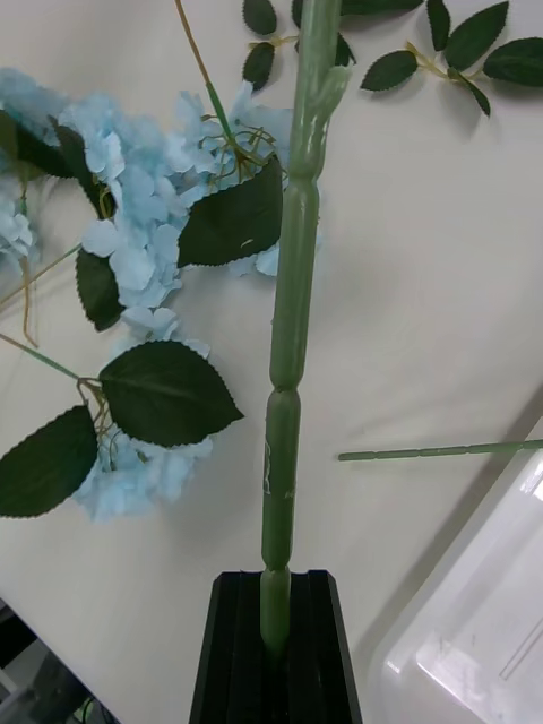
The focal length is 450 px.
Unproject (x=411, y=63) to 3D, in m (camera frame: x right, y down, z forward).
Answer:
(0.115, -0.237, 0.348)

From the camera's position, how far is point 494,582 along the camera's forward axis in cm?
30.6

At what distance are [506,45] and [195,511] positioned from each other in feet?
1.460

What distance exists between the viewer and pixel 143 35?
0.456 metres

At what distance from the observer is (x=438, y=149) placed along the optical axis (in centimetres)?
34.9

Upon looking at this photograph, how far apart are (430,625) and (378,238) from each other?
284 millimetres

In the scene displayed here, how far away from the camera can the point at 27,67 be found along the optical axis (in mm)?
510

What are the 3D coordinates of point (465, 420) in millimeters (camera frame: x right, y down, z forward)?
(148, 42, 328)

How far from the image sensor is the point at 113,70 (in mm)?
466

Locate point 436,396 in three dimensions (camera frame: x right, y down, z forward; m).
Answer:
(0.129, 0.025, 0.336)

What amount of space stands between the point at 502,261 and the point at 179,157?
268 mm

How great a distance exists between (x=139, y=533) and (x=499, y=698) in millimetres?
307

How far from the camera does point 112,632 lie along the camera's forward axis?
1.362 feet

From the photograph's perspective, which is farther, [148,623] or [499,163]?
[148,623]

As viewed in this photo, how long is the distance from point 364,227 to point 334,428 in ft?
0.543

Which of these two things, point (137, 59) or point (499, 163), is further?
point (137, 59)

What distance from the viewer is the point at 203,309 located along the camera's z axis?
0.408m

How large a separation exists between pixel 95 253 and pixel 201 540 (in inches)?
10.14

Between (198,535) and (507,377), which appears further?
(198,535)

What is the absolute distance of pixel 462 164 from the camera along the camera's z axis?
13.46 inches

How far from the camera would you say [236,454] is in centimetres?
38.6
